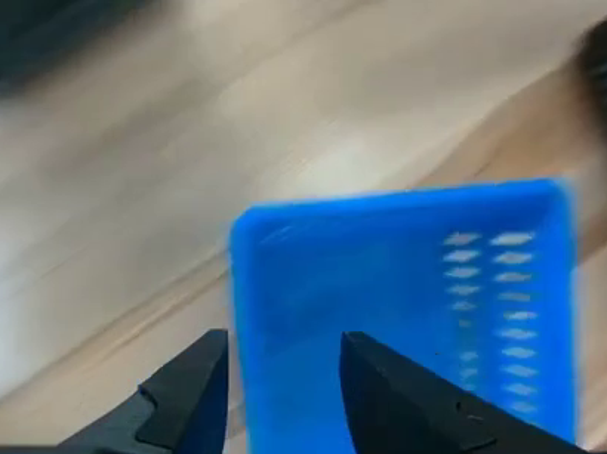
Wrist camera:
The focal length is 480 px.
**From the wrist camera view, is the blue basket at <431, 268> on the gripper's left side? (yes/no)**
no

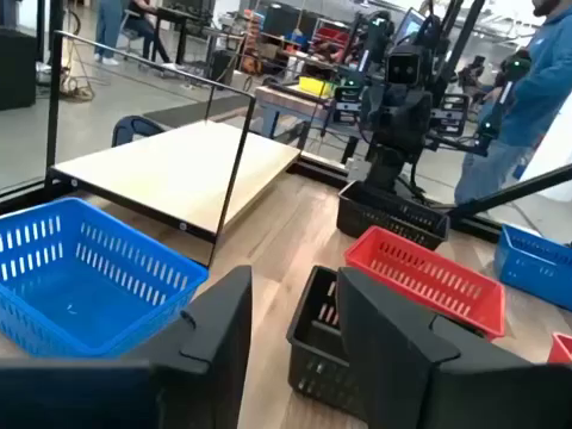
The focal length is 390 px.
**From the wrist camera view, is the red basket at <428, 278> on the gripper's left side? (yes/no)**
no

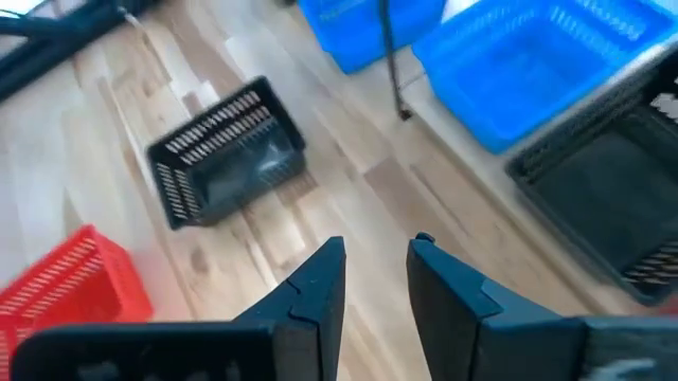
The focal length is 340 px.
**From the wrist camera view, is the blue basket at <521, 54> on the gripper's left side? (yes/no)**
no

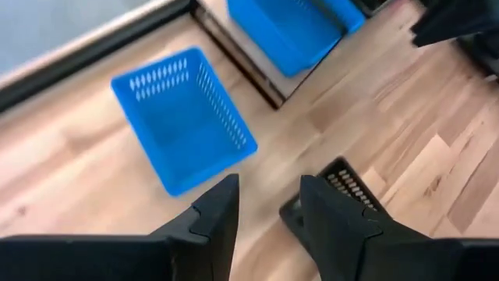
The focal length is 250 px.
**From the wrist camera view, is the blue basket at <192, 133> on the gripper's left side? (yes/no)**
yes

